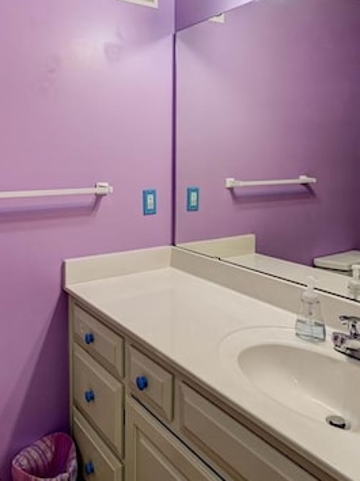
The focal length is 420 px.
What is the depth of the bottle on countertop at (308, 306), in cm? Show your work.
Edges: (310, 277), (310, 341)
Physical size ≈ 18.3 cm
Apparent size = 341 - 277 = 64 px
Distance = focal length × physical size / apparent size = 420 × 18.3 / 64 = 120.1 cm
